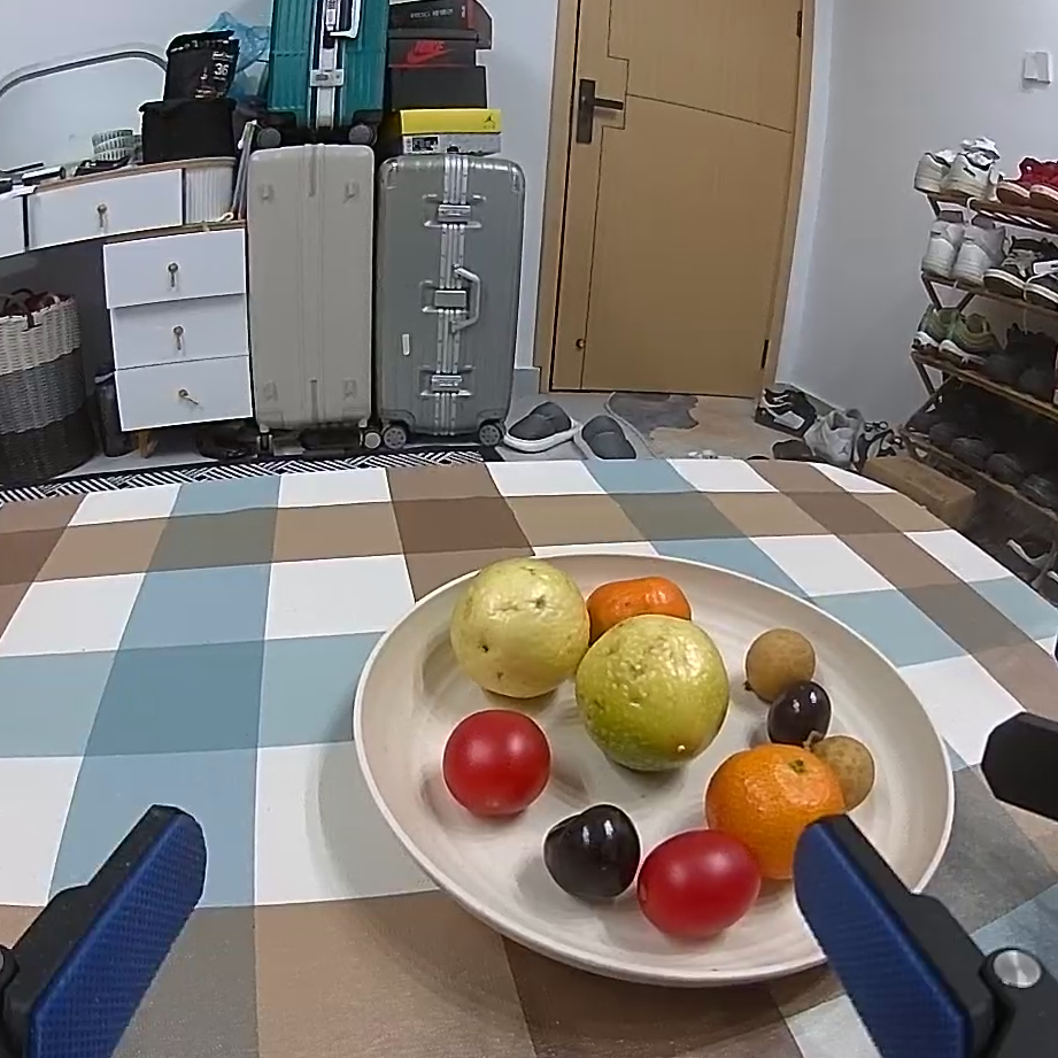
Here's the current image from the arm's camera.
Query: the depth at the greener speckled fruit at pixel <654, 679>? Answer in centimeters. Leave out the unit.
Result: 23.1
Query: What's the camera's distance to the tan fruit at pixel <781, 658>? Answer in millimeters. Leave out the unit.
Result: 280
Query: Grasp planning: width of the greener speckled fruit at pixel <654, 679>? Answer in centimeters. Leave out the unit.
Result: 5.4
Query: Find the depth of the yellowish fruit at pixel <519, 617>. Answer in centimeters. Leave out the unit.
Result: 26.1
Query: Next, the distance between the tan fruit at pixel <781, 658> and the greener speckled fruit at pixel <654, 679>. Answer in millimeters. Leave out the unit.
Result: 83
